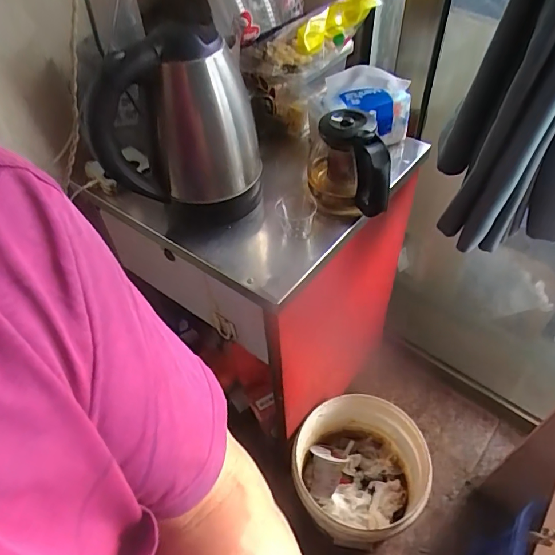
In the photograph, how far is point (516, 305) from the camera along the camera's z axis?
3.857 ft

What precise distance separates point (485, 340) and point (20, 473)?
132.6 cm

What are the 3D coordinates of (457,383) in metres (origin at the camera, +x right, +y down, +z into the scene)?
(0.492, 0.288, 1.204)

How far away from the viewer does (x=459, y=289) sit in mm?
1271

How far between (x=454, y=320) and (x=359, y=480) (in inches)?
22.98

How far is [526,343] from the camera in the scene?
3.988ft

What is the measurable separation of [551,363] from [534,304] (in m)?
0.190

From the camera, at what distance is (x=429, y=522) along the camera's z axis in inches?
39.51

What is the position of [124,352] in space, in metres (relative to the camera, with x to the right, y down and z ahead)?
(-0.085, 0.041, 0.245)

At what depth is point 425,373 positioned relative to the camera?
1232 millimetres

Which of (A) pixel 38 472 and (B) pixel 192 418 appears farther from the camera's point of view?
(B) pixel 192 418

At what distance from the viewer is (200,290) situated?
2.297 ft

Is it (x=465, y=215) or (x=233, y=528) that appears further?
(x=465, y=215)

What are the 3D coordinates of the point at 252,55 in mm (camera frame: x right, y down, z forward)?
(-43, -383, 761)

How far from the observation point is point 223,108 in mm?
581

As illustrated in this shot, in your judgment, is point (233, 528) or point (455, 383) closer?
point (233, 528)

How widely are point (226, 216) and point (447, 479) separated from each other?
0.859 m

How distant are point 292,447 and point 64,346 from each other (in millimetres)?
807

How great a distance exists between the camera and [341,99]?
70.4 centimetres

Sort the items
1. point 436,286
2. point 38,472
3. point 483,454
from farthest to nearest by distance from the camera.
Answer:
point 436,286
point 483,454
point 38,472

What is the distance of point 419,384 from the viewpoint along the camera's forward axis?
4.000 ft

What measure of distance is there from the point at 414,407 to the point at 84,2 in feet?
3.723

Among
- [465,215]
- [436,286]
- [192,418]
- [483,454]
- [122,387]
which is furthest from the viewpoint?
[436,286]
